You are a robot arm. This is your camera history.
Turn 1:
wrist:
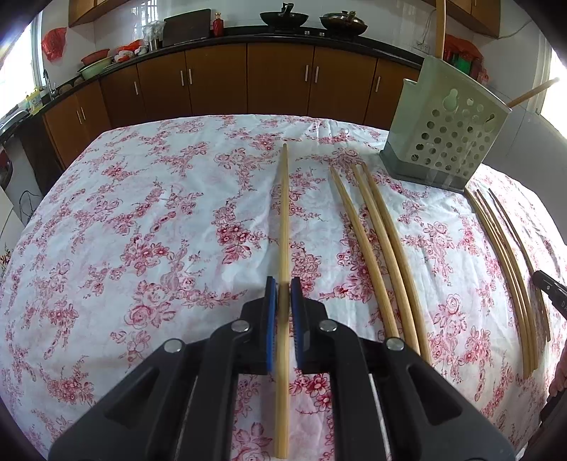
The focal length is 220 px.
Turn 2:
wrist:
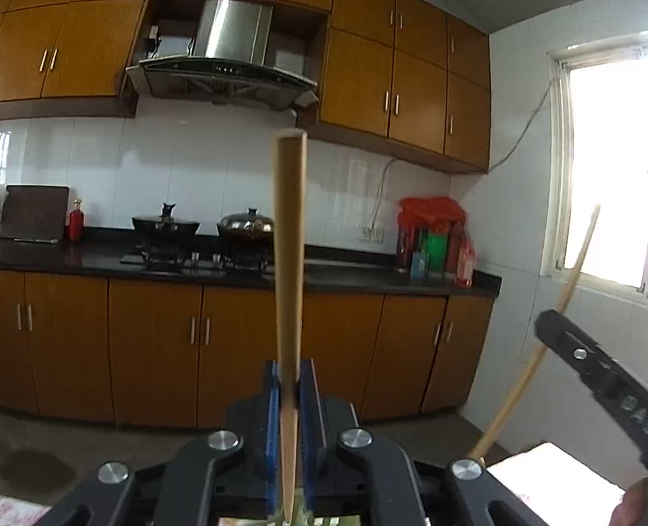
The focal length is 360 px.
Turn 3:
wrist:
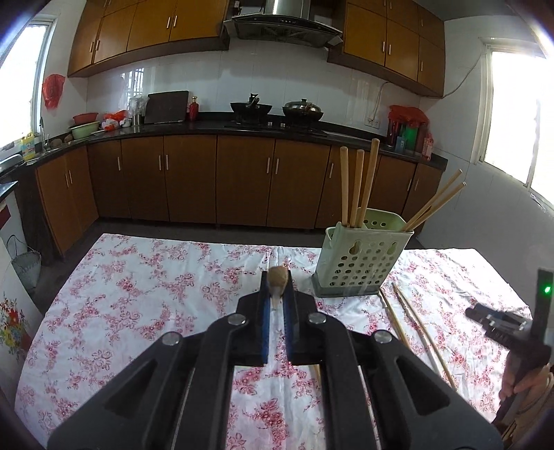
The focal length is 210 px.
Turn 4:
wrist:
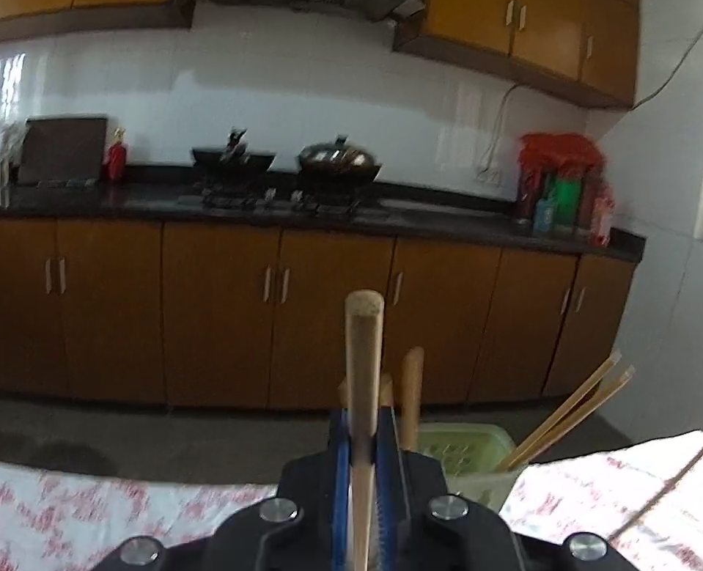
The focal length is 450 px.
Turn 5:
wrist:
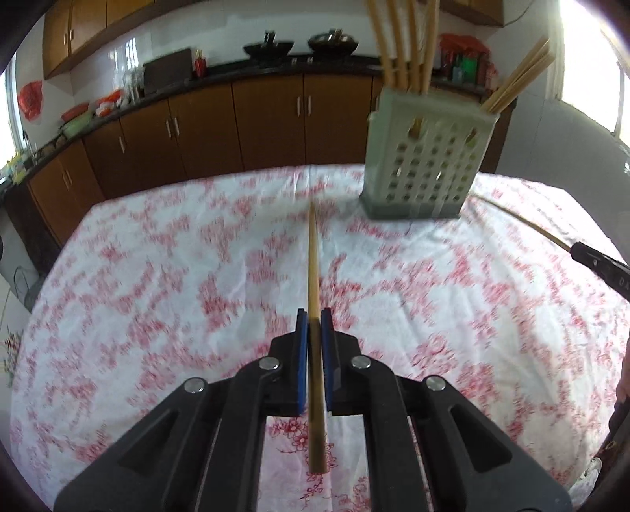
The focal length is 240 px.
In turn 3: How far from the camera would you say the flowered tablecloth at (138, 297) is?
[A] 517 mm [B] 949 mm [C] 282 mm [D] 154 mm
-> C
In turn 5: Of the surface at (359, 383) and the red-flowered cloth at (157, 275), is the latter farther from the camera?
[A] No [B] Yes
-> B
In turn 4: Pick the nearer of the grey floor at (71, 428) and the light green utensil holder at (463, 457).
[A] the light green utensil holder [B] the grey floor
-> A
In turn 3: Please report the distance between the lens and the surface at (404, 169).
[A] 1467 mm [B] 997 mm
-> A
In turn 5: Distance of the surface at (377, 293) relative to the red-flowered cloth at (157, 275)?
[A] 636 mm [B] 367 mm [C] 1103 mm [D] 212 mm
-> D
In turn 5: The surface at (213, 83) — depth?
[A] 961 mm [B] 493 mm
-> A
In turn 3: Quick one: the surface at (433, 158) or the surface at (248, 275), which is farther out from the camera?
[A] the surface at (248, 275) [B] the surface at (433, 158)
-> B
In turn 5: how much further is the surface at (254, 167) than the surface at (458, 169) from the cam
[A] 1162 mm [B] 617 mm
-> A
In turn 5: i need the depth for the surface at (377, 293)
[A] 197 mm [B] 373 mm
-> A
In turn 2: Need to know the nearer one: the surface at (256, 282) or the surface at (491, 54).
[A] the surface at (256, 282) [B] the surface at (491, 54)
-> A
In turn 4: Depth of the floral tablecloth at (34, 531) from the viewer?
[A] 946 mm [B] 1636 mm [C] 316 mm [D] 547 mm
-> C
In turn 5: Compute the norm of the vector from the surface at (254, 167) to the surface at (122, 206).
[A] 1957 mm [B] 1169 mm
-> B
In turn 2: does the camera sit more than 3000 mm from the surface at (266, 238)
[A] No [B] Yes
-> A
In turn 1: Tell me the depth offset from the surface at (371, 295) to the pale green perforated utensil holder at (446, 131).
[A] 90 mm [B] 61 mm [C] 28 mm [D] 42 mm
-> C
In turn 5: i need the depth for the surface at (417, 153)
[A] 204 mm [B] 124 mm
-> A
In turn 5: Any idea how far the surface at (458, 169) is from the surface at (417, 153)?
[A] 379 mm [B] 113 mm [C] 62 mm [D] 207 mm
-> C
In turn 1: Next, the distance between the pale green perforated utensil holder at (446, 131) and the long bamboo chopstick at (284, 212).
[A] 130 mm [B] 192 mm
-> B
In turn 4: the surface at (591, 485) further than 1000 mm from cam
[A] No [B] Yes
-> A
